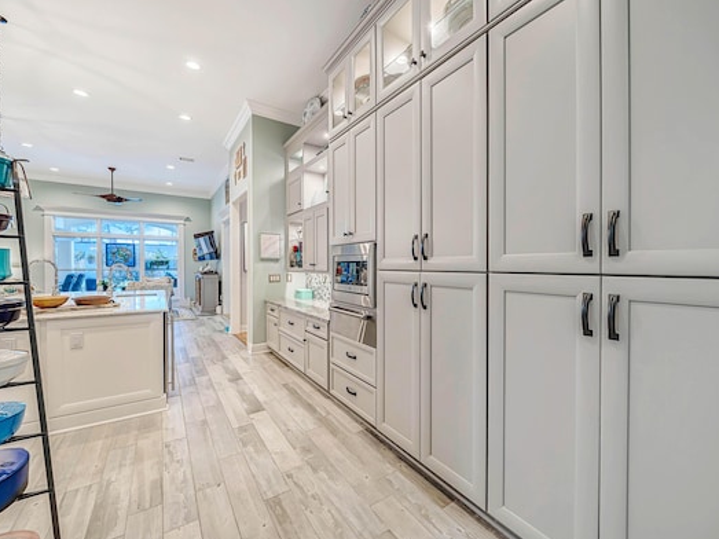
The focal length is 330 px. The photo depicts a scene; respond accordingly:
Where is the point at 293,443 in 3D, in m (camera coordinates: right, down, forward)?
(-0.44, 1.20, 2.28)

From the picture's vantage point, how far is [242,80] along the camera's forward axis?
12.2ft

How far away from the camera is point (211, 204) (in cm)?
955

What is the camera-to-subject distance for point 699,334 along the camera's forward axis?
86 cm

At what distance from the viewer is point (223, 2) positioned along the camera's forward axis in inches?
102

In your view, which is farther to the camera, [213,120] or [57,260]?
[57,260]

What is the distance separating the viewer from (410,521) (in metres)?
1.56

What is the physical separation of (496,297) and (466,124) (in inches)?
33.1

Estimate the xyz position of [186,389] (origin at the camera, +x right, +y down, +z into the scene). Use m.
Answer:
(-1.68, 1.18, 3.31)

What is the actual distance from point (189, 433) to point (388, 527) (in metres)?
1.67

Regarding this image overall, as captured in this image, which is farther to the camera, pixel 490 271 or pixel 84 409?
pixel 84 409

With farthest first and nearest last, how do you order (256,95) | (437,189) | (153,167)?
(153,167) > (256,95) > (437,189)

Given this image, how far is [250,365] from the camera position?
4.01 meters

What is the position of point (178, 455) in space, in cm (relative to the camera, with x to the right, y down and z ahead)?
(-117, 121, 220)

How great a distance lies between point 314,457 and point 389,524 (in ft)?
2.32

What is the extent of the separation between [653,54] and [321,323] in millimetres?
2687

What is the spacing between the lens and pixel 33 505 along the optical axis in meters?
1.80

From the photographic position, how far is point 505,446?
4.56 ft

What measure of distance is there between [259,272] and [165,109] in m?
2.46

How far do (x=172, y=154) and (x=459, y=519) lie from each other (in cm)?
706

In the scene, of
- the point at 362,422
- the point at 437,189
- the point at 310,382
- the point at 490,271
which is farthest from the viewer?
the point at 310,382

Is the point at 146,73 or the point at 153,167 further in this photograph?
the point at 153,167

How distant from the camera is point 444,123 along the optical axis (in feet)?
5.45
